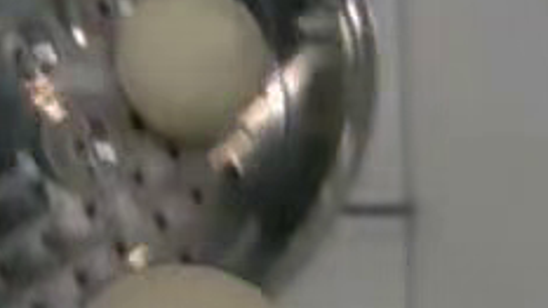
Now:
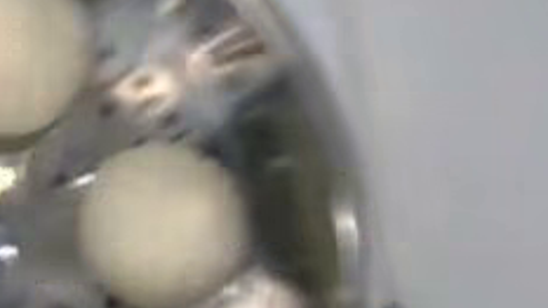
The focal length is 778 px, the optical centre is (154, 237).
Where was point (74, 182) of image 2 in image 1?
[117, 10]
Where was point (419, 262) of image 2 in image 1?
[434, 163]
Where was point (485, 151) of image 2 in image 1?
[512, 59]
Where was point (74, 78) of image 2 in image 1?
out of view
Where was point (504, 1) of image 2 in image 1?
out of view
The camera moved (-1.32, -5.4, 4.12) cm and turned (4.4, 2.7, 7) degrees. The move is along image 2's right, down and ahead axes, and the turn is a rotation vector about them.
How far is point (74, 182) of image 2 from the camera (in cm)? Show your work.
Match in image 1: (117, 10)
Lens distortion: small
With the camera's turn undone = (117, 10) rotated by (-4.4, -2.7, -7) degrees = (58, 81)
Disparity in y = 81 - 182 = -101 px
Pixels from centre = 81 - 237 = -156 px
Depth = (focal length · move down - pixels from centre · move ahead) / disparity = (778 · (-5.4) - (-156) · 4.12) / (-101) = (-4201.2 - (-642.72)) / (-101) = -3558.48 / (-101) = 35.2 cm
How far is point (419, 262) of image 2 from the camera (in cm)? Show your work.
Match in image 1: (434, 163)
Lens distortion: small
With the camera's turn undone = (434, 163) rotated by (-4.4, -2.7, -7) degrees = (385, 193)
Disparity in y = 193 - 262 = -69 px
Pixels from centre = 193 - 237 = -44 px
Depth = (focal length · move down - pixels from centre · move ahead) / disparity = (778 · (-5.4) - (-44) · 4.12) / (-69) = (-4201.2 - (-181.28)) / (-69) = -4019.92 / (-69) = 58.3 cm
